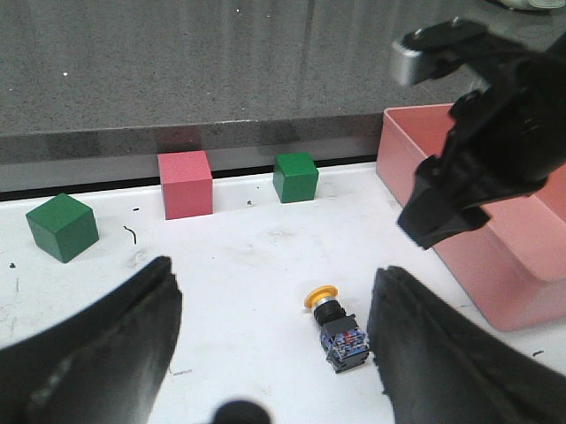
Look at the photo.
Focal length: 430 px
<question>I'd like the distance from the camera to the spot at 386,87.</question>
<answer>About 68.8 centimetres.</answer>
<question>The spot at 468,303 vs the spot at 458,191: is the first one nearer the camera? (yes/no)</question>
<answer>No.</answer>
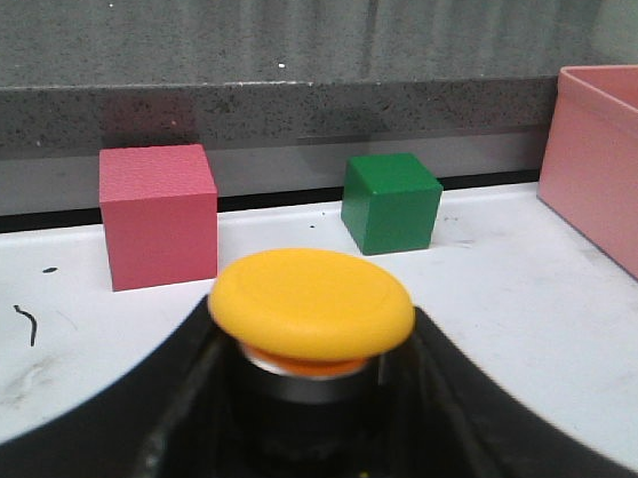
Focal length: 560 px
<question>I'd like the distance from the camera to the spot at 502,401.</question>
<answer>About 7.9 centimetres.</answer>
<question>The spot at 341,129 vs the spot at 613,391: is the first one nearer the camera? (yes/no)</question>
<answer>No.</answer>
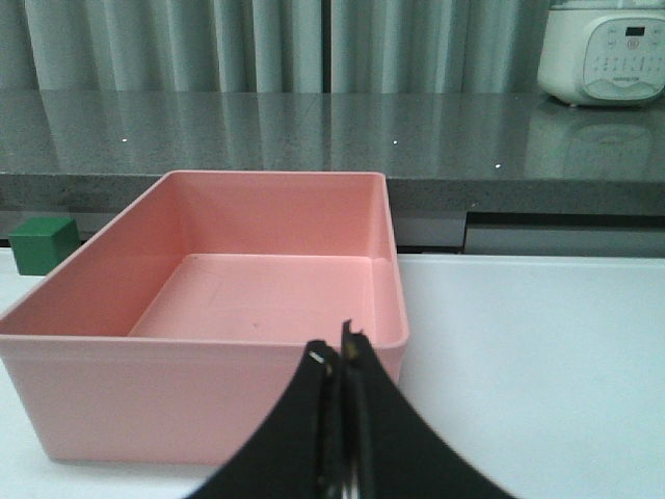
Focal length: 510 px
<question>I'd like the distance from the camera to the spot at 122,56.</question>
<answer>About 115.3 centimetres.</answer>
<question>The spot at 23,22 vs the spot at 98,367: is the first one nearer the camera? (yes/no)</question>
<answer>No.</answer>
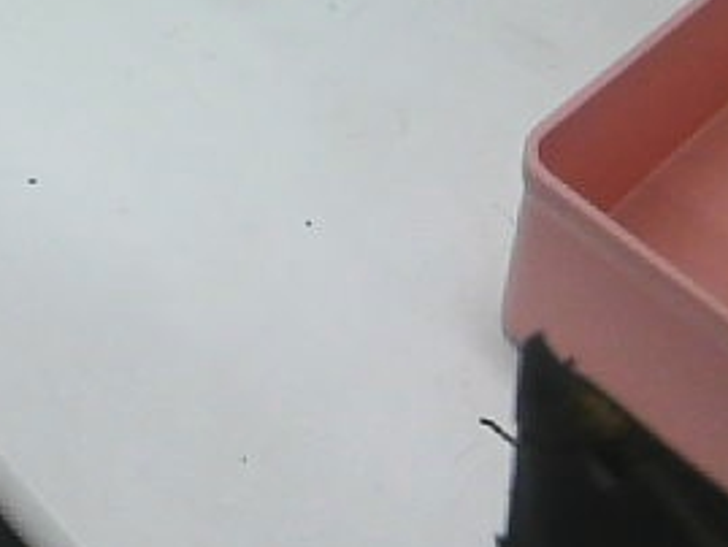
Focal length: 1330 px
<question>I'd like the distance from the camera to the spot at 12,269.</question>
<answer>About 47.5 centimetres.</answer>
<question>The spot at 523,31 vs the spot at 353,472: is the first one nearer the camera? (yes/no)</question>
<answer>No.</answer>
